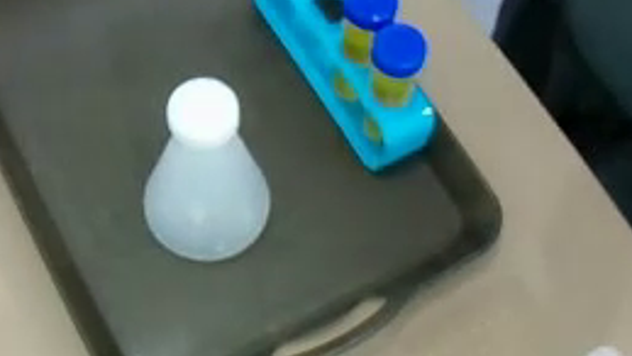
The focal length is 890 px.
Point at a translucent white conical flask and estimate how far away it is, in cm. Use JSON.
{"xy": [206, 191], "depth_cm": 52.4}
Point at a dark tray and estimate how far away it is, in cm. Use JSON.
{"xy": [71, 40], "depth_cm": 66.1}
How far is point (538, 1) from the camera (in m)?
0.737
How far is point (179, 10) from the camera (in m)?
0.666
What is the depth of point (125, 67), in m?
0.649
